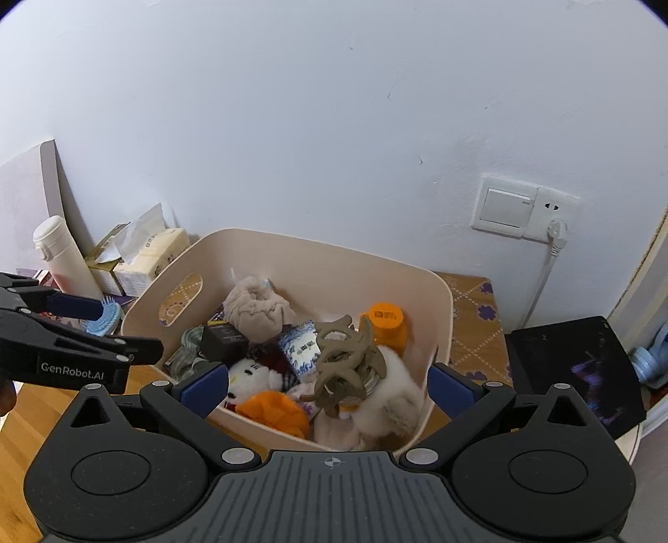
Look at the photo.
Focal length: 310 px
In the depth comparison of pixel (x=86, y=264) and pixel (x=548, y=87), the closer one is pixel (x=548, y=87).
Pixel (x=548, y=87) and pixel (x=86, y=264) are 70.9 centimeters apart.
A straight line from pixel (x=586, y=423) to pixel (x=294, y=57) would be 41.1 centimeters long.
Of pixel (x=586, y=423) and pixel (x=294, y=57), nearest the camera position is pixel (x=586, y=423).
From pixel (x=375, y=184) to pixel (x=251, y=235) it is 17.0 centimeters.
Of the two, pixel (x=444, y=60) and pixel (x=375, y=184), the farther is pixel (x=375, y=184).
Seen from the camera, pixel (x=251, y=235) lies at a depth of 34.0 centimeters.
